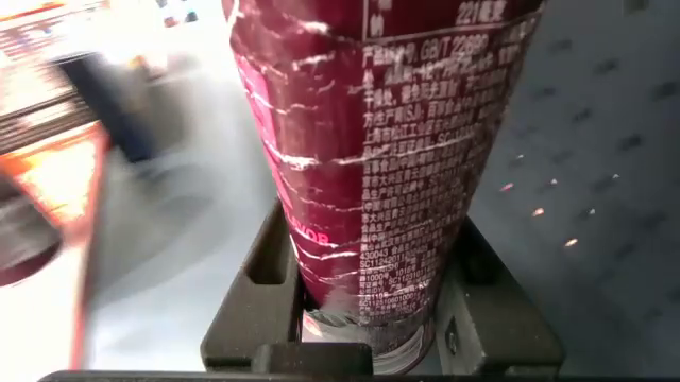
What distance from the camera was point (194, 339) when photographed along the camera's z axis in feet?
0.76

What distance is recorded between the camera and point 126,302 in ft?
0.84

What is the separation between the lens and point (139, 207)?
1.082ft

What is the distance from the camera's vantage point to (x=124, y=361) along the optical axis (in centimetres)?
22.4

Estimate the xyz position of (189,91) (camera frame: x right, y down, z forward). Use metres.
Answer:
(-0.208, -0.141, 0.485)

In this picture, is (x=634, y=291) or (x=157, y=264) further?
(x=157, y=264)

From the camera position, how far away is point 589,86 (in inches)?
6.81

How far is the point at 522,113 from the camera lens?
216 mm

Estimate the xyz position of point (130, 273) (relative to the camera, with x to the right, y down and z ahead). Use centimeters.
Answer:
(-16.5, 6.5, 27.4)

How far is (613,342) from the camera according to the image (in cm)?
19.9

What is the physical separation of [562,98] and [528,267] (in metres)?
0.12

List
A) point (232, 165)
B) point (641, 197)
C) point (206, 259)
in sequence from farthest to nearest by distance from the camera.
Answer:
point (232, 165) → point (206, 259) → point (641, 197)

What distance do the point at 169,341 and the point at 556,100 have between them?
0.28 metres

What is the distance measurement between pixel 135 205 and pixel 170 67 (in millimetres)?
310

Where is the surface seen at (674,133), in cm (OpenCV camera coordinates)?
(14.6, -2.6, 14.9)

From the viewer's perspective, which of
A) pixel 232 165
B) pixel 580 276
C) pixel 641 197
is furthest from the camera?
pixel 232 165

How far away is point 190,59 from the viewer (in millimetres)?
562

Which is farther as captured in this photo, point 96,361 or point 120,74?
point 120,74

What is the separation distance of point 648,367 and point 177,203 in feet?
1.19

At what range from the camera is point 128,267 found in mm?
279

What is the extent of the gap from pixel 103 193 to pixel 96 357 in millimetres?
179

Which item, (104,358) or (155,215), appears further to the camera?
(155,215)

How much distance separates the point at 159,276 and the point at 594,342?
0.30 meters
